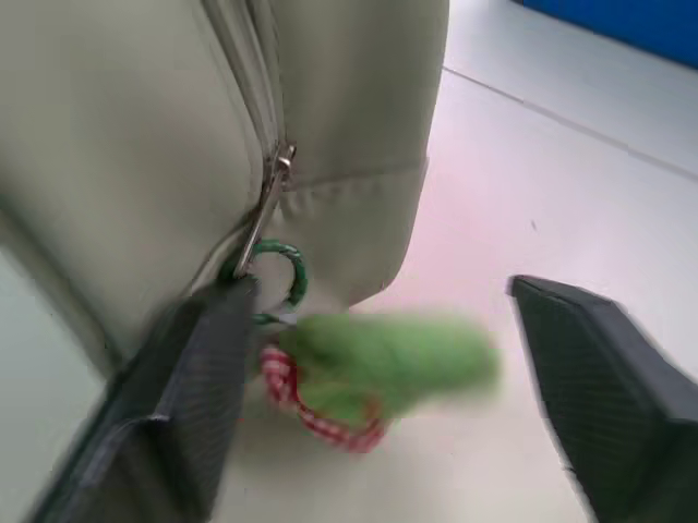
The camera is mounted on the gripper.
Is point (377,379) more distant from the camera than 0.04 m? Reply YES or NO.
YES
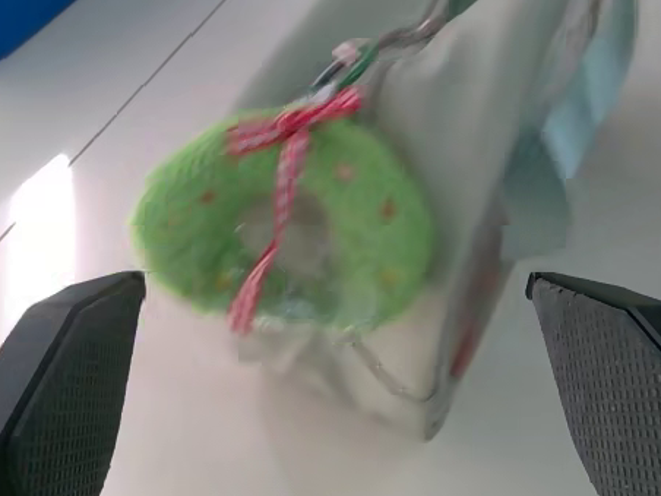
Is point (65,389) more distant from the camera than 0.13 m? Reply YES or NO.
NO
